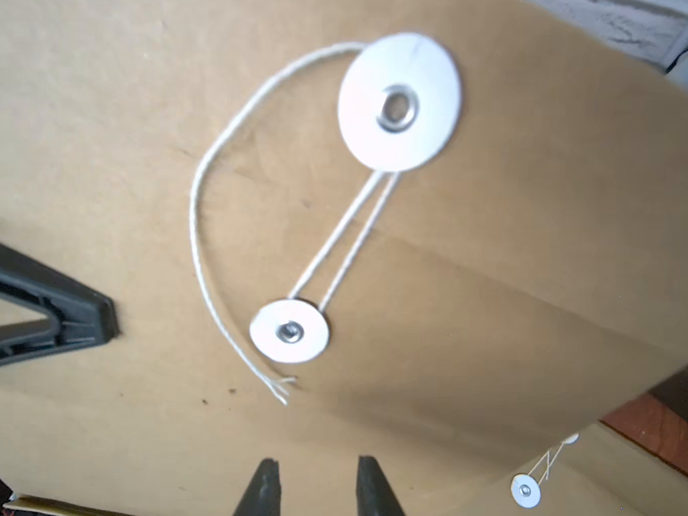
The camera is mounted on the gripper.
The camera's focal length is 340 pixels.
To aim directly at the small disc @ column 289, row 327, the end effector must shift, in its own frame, up.
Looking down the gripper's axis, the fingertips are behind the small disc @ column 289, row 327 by 2 centimetres.
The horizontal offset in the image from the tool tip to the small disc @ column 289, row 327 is 1 centimetre left.
